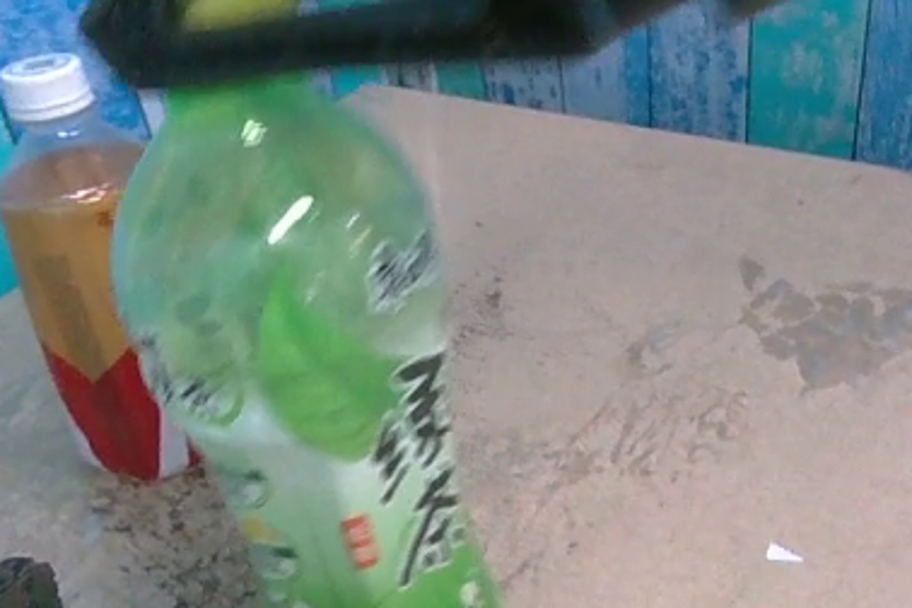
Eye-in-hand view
1. With y measured upward from the image's bottom edge, which of the green bottle at (273, 254) or the cap at (44, 85) comes first when sorting by y ascending?
The green bottle
2. If the box drawn around the green bottle at (273, 254) is expanded until it covers the cap at (44, 85) too, which vertical edge of the box stays where it was, the left or right one?
Right
3. If the camera may only move in a straight line, which of the cap at (44, 85) or the green bottle at (273, 254) is the shorter trip to bump?
The green bottle
4. Which arrow key, left or right, moves a cursor on this image from the cap at (44, 85) toward the green bottle at (273, 254)?
Right
